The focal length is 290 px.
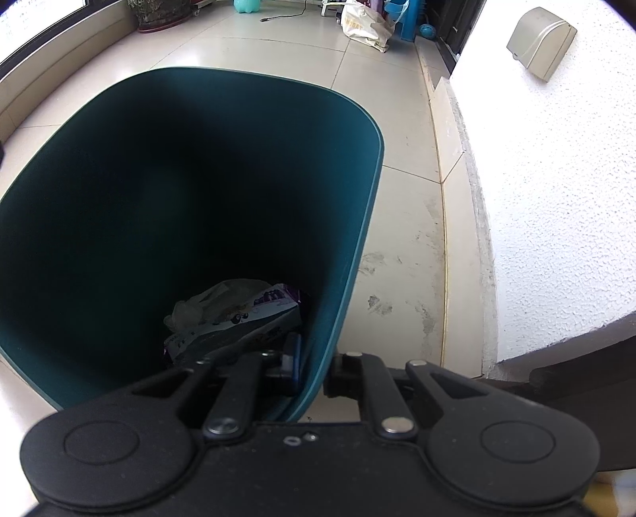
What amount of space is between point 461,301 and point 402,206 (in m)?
0.206

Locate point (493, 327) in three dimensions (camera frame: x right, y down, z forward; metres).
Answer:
(0.238, 0.073, 0.336)

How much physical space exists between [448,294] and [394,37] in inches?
49.71

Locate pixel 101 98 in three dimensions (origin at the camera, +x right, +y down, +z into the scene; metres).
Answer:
(-0.139, -0.113, 0.127)

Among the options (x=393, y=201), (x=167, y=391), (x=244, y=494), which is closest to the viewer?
(x=244, y=494)

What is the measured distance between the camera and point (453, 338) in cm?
39.6

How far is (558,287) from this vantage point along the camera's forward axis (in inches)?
9.80

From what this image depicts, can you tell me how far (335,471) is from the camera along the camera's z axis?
0.043 meters

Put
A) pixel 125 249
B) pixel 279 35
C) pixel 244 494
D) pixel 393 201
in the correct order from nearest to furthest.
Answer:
1. pixel 244 494
2. pixel 125 249
3. pixel 393 201
4. pixel 279 35

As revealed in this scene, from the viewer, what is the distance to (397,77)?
76.6cm

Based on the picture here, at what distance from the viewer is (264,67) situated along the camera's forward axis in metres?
0.681

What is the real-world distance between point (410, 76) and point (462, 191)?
1.982ft

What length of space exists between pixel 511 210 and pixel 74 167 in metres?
0.498

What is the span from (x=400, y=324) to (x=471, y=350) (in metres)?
0.114

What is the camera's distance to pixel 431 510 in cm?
3.3

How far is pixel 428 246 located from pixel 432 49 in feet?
3.492

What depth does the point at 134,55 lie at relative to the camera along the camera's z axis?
0.690 metres

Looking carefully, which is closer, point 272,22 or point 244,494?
point 244,494

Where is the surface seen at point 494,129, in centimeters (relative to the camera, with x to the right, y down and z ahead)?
(32.1, -25.7, 40.7)

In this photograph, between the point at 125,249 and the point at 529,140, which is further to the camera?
the point at 529,140

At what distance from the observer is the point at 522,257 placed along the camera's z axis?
321 mm

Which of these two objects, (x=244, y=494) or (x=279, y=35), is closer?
(x=244, y=494)

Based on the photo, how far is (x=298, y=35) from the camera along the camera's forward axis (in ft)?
2.746
